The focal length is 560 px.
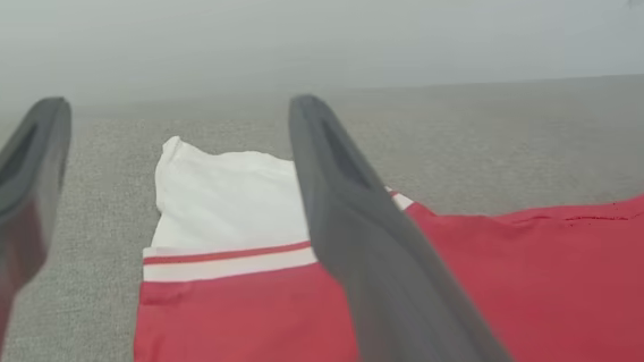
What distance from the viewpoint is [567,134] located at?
19.41 inches

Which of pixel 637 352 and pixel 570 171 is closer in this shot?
pixel 637 352

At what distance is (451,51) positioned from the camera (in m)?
0.779

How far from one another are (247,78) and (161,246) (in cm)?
40.6

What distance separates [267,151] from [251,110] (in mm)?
68

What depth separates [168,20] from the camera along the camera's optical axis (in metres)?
0.600

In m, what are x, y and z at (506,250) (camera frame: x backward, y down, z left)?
(-0.361, 0.037, -0.104)

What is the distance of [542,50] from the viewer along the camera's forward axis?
83.6cm

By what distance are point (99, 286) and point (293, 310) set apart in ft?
0.330

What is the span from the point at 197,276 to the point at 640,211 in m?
0.289

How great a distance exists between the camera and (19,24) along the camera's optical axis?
0.540 meters

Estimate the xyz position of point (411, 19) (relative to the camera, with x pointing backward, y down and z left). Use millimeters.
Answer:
(-722, -207, -115)

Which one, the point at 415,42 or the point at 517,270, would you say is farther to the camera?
the point at 415,42

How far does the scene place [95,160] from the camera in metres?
0.374

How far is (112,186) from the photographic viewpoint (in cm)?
35.3

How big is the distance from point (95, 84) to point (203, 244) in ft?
1.256

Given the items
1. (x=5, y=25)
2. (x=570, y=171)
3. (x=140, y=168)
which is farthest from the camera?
(x=5, y=25)

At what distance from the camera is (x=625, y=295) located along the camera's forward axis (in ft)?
1.144

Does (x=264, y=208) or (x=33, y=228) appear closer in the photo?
(x=33, y=228)

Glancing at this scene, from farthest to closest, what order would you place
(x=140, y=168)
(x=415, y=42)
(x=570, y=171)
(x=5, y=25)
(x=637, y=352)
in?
(x=415, y=42), (x=5, y=25), (x=570, y=171), (x=140, y=168), (x=637, y=352)

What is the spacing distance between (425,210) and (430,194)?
0.020 meters

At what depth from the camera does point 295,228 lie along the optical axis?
34.5 cm

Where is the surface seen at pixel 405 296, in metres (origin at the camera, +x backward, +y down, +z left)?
(-0.072, 0.013, -0.009)
